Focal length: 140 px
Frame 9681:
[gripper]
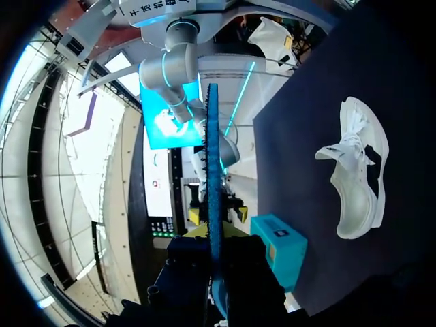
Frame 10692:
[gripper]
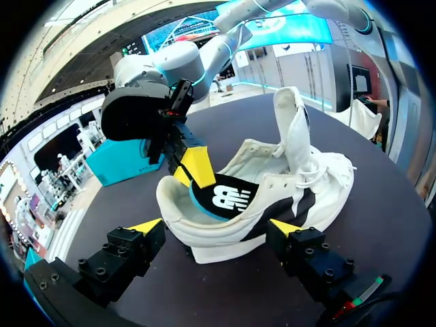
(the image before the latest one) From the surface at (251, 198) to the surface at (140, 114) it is 5.95 m.
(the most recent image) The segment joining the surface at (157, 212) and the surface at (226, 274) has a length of 0.19 m.
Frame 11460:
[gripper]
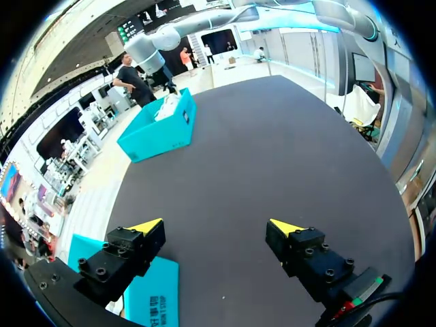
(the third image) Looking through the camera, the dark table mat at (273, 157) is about 0.38 m away.
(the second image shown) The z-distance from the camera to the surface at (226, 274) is 0.15 m.
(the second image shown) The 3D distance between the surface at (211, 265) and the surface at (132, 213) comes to 0.23 m.
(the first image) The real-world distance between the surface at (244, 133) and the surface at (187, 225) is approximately 5.20 m.
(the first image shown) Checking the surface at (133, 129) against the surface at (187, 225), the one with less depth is the surface at (133, 129).
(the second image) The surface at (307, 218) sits 0.13 m from the camera.
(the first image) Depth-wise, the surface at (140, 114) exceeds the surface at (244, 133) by 1.28 m.
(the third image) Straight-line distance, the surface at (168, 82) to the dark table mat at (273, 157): 0.55 m.
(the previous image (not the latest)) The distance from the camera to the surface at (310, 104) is 2.73 m.
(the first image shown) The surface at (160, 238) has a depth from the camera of 6.13 m.
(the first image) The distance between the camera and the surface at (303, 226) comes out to 0.45 m.
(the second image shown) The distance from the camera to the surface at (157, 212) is 0.27 m.
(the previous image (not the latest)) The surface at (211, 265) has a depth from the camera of 0.16 m.
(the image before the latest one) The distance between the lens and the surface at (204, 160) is 0.14 m.
